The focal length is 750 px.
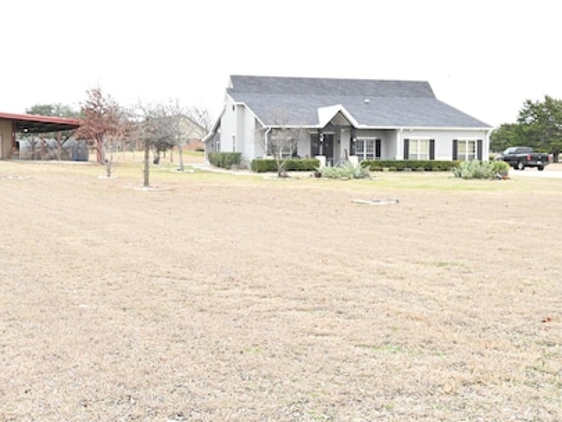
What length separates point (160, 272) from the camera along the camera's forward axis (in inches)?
338

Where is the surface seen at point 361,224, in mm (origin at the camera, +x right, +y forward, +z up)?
(1509, 14140, -244)

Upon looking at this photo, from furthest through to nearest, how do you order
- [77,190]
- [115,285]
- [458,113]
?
1. [458,113]
2. [77,190]
3. [115,285]

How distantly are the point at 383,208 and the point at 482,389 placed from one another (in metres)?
13.1

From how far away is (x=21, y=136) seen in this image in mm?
67222

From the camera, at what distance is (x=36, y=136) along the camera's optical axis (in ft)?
217

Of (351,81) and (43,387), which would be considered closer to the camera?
(43,387)

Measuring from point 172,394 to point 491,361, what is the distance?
2215 millimetres

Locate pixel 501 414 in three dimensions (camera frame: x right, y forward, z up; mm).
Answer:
(1237, 4286, -1139)

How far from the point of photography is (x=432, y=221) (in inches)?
582

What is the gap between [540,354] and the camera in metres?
5.43

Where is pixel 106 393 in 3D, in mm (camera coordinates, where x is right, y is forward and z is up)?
(-1052, 4528, -1096)

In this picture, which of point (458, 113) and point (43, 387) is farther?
point (458, 113)

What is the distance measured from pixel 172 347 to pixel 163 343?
0.14 metres

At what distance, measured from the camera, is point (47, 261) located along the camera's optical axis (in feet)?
30.4

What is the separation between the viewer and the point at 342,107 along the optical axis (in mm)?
41410

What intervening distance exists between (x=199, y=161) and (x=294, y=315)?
53.0 m

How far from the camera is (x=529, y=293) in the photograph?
7554 millimetres

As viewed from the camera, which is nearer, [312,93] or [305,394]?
[305,394]

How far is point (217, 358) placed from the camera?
522 centimetres

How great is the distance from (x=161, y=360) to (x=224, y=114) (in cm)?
4302

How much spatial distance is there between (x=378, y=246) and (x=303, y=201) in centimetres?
877

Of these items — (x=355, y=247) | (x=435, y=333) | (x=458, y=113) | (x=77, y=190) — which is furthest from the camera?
(x=458, y=113)
